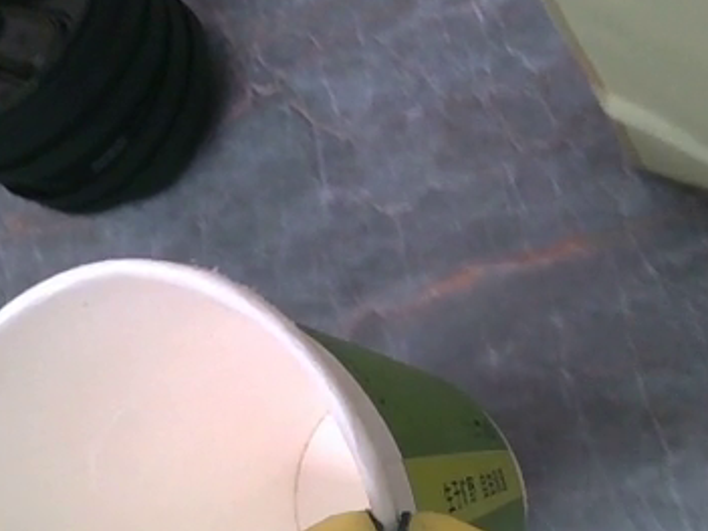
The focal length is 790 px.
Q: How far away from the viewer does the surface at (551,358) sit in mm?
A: 217
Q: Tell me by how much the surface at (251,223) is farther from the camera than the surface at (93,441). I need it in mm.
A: 127
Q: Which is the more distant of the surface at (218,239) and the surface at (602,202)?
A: surface at (218,239)
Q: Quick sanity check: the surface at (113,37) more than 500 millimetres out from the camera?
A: Nope.
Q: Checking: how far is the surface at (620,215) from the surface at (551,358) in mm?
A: 44
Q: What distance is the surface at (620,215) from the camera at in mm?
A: 214
